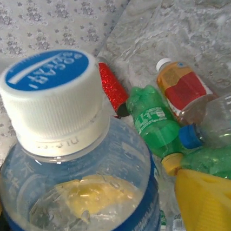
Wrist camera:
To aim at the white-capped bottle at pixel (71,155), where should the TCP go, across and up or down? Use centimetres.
The move is 0.7 centimetres left and 2.2 centimetres up.
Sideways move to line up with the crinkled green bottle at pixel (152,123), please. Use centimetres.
About 9.2 centimetres right, I think.
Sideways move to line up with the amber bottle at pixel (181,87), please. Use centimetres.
Should be 12.9 centimetres right.
